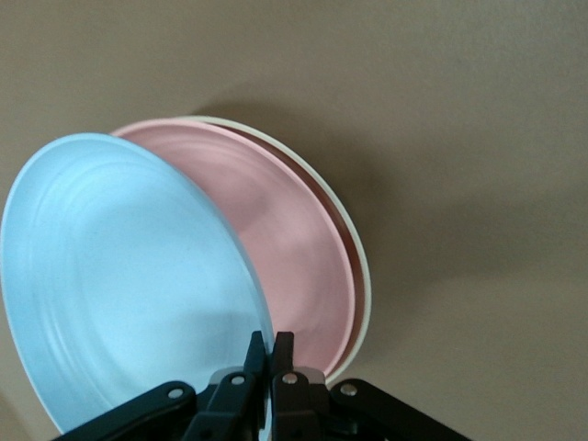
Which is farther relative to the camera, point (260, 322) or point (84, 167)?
point (84, 167)

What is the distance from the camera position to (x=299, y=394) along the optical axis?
0.356 feet

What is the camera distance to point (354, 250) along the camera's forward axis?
8.14 inches

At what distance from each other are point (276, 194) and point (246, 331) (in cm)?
7.8

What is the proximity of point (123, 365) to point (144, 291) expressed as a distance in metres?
0.06

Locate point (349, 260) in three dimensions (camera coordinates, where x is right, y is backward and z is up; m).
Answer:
(0.031, -0.205, -0.022)

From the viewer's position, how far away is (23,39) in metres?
0.25

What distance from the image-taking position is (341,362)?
8.63 inches

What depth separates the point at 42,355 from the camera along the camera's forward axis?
0.725 ft

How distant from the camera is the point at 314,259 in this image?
211 millimetres

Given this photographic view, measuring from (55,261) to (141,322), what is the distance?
6.6cm

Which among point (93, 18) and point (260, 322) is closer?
point (260, 322)

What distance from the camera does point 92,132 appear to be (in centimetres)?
26.2

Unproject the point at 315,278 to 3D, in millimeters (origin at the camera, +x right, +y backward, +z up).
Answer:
(12, -215, -34)

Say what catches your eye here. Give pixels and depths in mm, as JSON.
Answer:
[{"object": "beige plate", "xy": [356, 253], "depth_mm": 207}, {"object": "blue plate", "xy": [119, 276], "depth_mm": 210}, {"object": "pink plate", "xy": [294, 248], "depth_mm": 214}]

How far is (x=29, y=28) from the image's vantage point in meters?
0.25

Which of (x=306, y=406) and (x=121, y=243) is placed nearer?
(x=306, y=406)

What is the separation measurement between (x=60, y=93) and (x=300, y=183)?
0.657 feet
